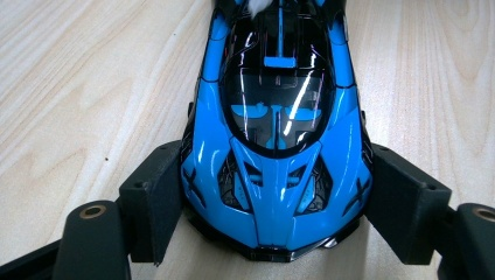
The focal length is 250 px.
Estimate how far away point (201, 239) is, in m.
0.096
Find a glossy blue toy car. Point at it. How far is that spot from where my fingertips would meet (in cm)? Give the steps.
Where the fingertips would meet: pixel (270, 154), depth ~ 11.2 cm
Glossy blue toy car: pixel (277, 154), depth ~ 7.6 cm
Ahead = object depth - fingertip depth = 7.6 - 11.2 = -3.6 cm
Right of the fingertips ~ -0.1 cm
Down from the fingertips ~ -0.2 cm
Total distance = sqrt(ahead**2 + right**2 + down**2) = sqrt((-3.6)**2 + (-0.1)**2 + (-0.2)**2) = 3.6 cm
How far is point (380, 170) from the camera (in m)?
0.076
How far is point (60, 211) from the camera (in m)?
0.101
